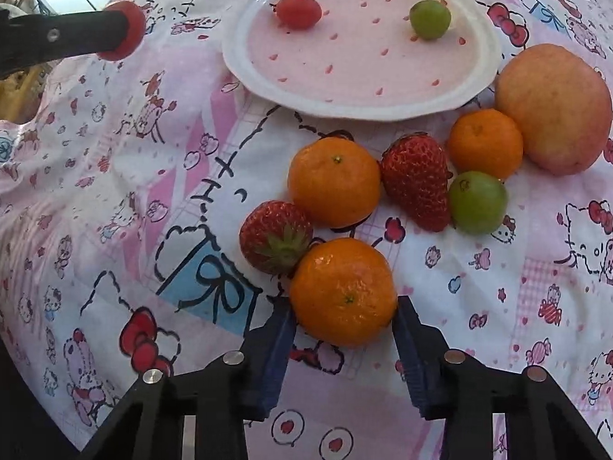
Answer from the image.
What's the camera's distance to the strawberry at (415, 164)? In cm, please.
12.4 cm

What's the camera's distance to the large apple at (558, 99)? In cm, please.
10.1 cm

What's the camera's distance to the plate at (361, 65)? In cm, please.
17.2 cm

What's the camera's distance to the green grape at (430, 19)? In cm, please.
15.4 cm

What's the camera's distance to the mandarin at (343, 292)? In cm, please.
10.0 cm

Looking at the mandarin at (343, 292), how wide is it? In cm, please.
4.0 cm

